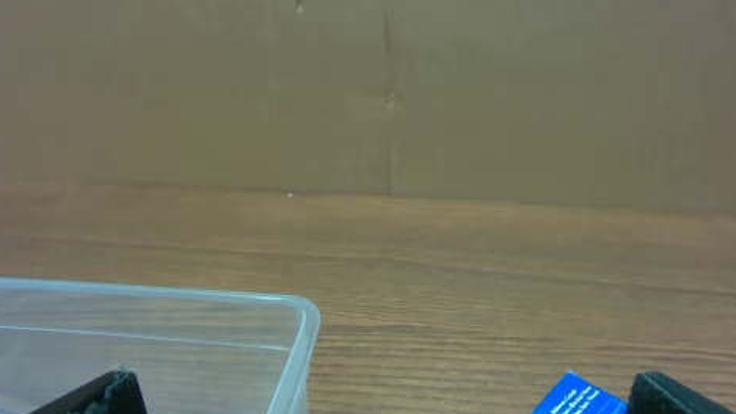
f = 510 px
Tell me how far into the scene the surface at (262, 350) sits, measured from the camera. Measure in cm.
29.2 cm

Which is the more distant of the surface at (520, 331) and the surface at (523, 203)?
The surface at (523, 203)

Compute the depth of the surface at (421, 383) in camera coordinates. Measure in cm.
35.2 cm

Identify whichever of the surface at (5, 411) and the surface at (195, 198) lies farther from the camera.
The surface at (195, 198)

Say the depth of the surface at (518, 152). Measure in cm.
59.4 cm

